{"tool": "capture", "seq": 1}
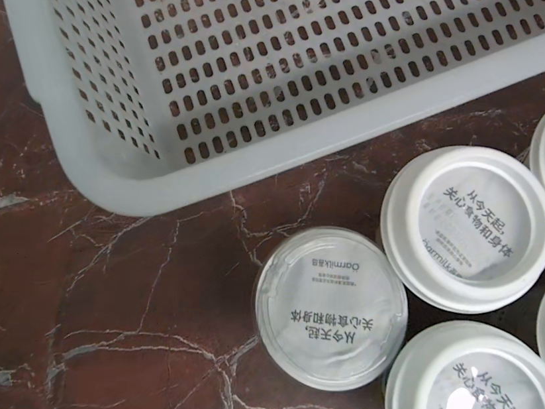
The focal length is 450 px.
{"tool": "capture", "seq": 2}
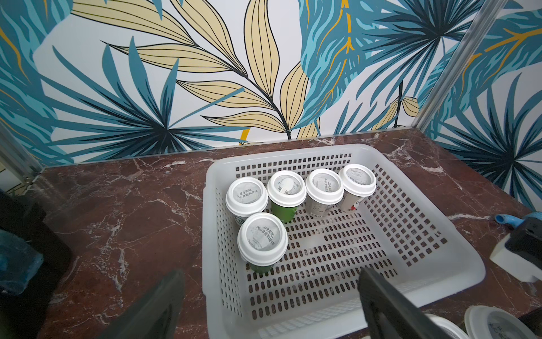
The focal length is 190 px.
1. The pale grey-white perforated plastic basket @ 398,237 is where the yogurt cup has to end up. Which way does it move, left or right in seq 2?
right
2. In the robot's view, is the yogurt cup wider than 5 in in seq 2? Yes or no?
no
